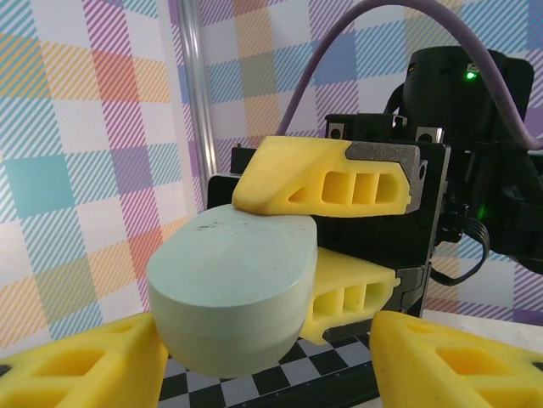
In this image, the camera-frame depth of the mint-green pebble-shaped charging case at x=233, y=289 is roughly 7 centimeters.
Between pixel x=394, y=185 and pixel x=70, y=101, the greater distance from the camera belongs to pixel x=70, y=101.
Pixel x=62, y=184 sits 55 centimeters from the camera.
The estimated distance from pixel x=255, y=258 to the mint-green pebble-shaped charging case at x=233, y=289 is 1 centimeter.
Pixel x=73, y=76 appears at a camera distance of 56 centimeters.
